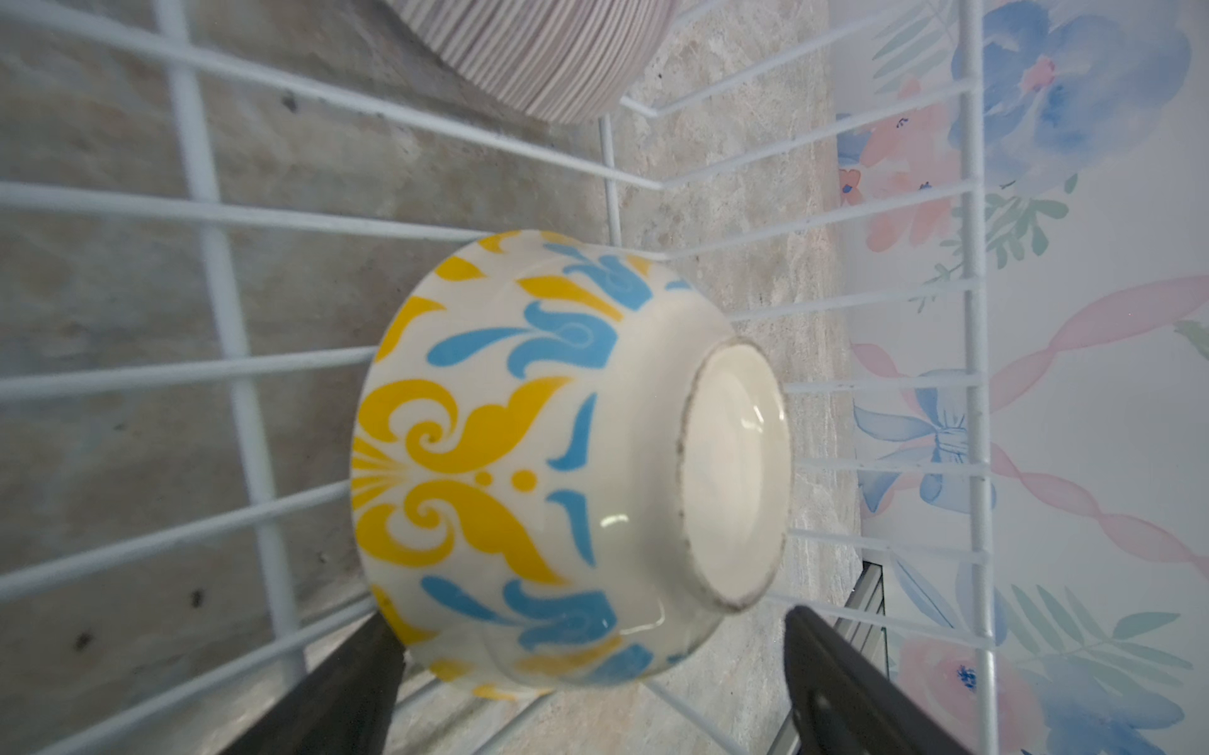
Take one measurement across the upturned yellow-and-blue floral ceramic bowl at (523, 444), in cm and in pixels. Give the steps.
Actual span ≈ 9.5 cm
Opposite edges: (351, 485), (789, 430)
Span in the image = √((789 − 351)² + (485 − 430)²) = 441 px
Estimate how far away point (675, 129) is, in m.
0.216
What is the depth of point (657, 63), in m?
0.205
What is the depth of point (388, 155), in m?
0.119
